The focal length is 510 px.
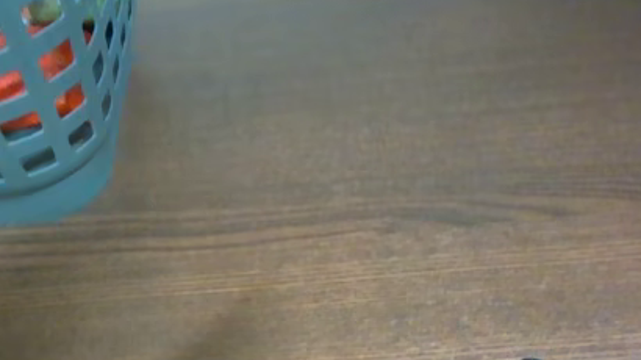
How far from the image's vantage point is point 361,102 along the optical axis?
1.166 feet

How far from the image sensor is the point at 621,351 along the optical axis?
0.778 feet

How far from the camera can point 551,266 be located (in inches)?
10.51

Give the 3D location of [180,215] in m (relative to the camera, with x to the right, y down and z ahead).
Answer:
(-0.080, 0.020, 0.281)

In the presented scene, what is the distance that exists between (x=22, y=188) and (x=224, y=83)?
16.5cm

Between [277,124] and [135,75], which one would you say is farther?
[135,75]

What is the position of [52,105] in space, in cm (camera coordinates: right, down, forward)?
(-12.3, -3.4, 22.0)

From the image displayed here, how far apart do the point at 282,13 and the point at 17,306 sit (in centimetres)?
31.2

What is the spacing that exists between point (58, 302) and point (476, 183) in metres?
0.237

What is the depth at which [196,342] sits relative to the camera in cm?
22.9

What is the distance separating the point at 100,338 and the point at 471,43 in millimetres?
335

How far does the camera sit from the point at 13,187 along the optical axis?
0.243m

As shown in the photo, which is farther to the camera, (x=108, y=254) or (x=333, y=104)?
(x=333, y=104)

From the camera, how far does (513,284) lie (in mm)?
259

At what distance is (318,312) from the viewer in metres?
0.243

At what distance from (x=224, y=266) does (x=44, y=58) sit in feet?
0.431

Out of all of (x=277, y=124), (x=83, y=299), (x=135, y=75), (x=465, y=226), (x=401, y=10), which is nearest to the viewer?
(x=83, y=299)

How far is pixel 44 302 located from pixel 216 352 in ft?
0.310

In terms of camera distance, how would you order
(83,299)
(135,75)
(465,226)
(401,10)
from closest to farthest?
(83,299) → (465,226) → (135,75) → (401,10)

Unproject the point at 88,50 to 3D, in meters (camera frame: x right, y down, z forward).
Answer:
(-0.110, -0.061, 0.230)

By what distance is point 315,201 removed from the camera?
292 millimetres

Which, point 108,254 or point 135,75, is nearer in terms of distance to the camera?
point 108,254

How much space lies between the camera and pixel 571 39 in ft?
1.353
